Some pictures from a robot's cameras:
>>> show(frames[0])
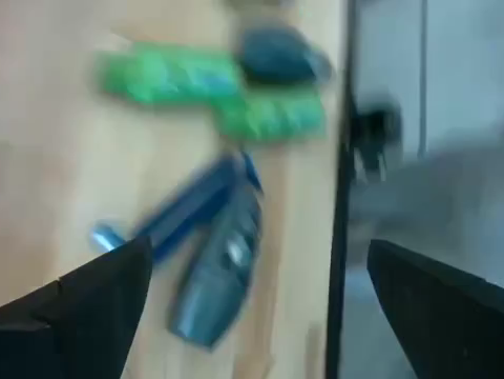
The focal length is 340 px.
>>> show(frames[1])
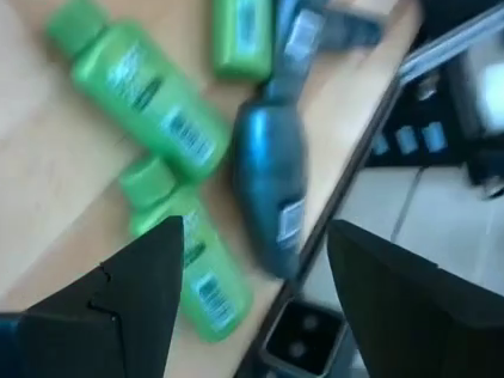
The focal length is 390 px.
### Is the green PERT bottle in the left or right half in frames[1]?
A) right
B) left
B

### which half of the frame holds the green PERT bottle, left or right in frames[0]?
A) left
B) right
A

